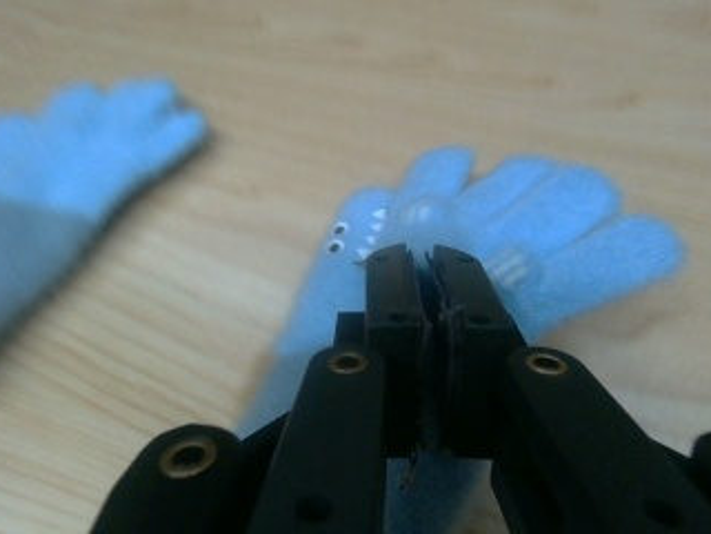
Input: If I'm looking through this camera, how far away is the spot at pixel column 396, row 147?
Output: About 18.1 centimeters.
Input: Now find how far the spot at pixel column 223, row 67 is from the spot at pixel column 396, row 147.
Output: About 9.0 centimeters.
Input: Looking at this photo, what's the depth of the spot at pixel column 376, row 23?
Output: About 22.5 centimeters.
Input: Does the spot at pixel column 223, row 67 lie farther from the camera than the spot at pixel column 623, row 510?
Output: Yes.
